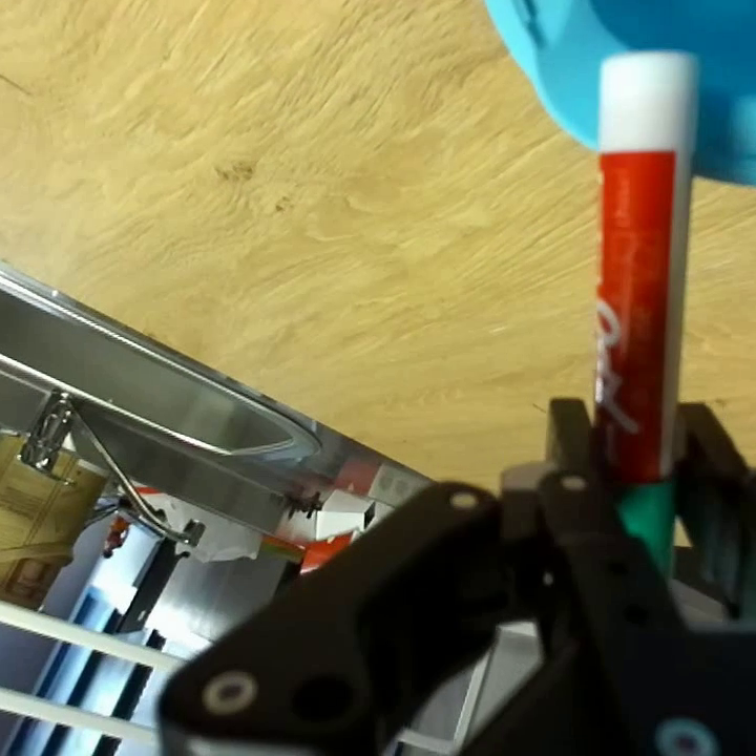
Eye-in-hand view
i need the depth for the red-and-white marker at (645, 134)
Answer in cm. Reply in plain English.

Roughly 13.5 centimetres.

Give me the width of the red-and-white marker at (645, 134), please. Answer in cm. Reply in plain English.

It measures about 1.5 centimetres.

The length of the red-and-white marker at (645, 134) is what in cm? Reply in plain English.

My estimate is 7.8 centimetres.

